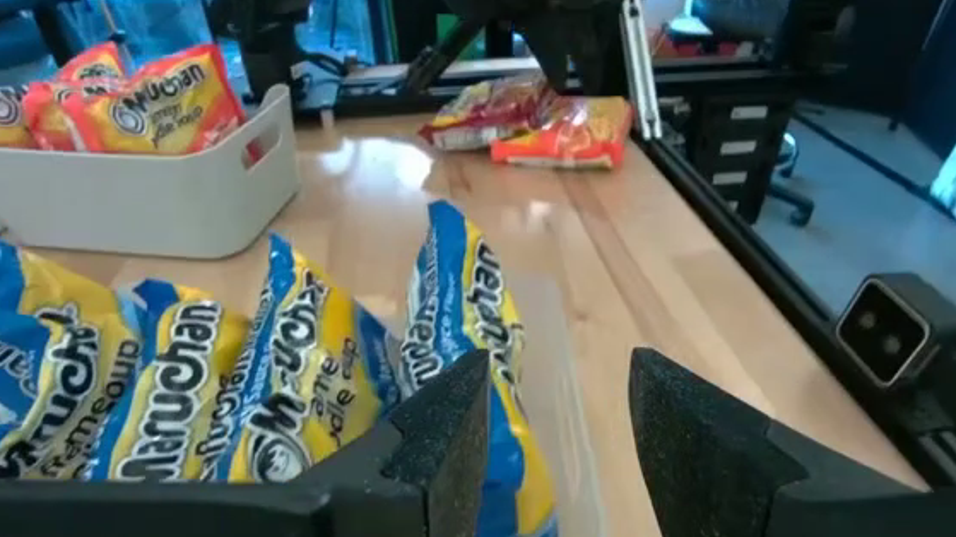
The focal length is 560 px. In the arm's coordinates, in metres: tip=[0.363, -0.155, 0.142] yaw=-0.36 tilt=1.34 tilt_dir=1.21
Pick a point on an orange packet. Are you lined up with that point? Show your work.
Orange packet: at (575, 139)
Where the gripper would land if lowered vertically: (544, 504)
Gap right in the image ≈ 0.050 m
Gap up in the image ≈ 0.382 m
Image right, in the arm's axes = (cos(yaw), sin(yaw)) = (cos(-0.36), sin(-0.36)) = (0.936, -0.352)
Image up, in the arm's axes = (-sin(yaw), cos(yaw)) = (0.352, 0.936)
Move = gap right × image right + gap up × image up = 0.050 × (0.936, -0.352) + 0.382 × (0.352, 0.936) = (0.181, 0.340) m
New position = tip + move = (0.363, -0.155) + (0.181, 0.340) = (0.544, 0.185) m
Distance to move = √(0.181² + 0.340²) = 0.385 m
Lined up (within 0.02 m)? 0.385 ≥ 0.02, so no
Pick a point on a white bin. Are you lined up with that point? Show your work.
White bin: at (165, 206)
Where the gripper would land if lowered vertically: (544, 504)
Gap right in the image ≈ -0.233 m
Gap up in the image ≈ 0.244 m
Image right, in the arm's axes = (cos(yaw), sin(yaw)) = (cos(-0.36), sin(-0.36)) = (0.936, -0.352)
Image up, in the arm's axes = (-sin(yaw), cos(yaw)) = (0.352, 0.936)
Move = gap right × image right + gap up × image up = -0.233 × (0.936, -0.352) + 0.244 × (0.352, 0.936) = (-0.132, 0.310) m
New position = tip + move = (0.363, -0.155) + (-0.132, 0.310) = (0.231, 0.155) m
Distance to move = √((-0.132)² + 0.310²) = 0.337 m
Lined up (within 0.02 m)? 0.337 ≥ 0.02, so no
